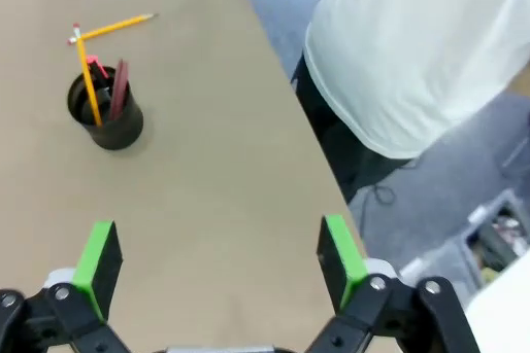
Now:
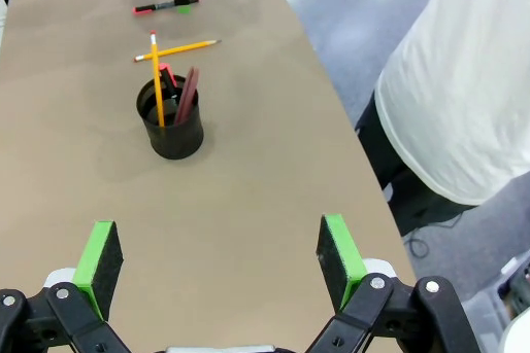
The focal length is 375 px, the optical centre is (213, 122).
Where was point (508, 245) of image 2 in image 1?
[475, 191]
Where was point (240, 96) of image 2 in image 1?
[180, 74]
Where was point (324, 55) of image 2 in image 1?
[280, 0]
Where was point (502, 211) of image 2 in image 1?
[468, 156]
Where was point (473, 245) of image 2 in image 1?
[439, 191]
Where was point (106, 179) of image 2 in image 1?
[51, 175]
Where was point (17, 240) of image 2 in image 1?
out of view
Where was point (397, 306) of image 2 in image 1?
on the gripper
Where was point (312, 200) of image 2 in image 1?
[259, 183]
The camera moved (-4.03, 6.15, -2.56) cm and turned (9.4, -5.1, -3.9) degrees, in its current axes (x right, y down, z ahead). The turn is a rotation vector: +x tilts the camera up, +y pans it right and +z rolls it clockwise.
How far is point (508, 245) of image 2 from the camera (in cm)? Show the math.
In image 1: (475, 191)
Lens distortion: too large to triangulate
Estimated depth ~ 123.5 cm
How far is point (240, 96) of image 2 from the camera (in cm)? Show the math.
In image 1: (180, 74)
Lens distortion: small
Without the rotation = (180, 74) rotated by (-9.4, 5.1, 3.9) degrees = (215, 135)
Parallax in y = 135 - 96 = 39 px
Pixels from centre = 135 - 122 = 13 px
Depth = (focal length * move down - pixels from centre * move ahead) / parallax = (375 * 6.15 - 13 * (-2.56)) / 39 = (2306.25 - (-33.28)) / 39 = 2339.53 / 39 = 60.0 cm
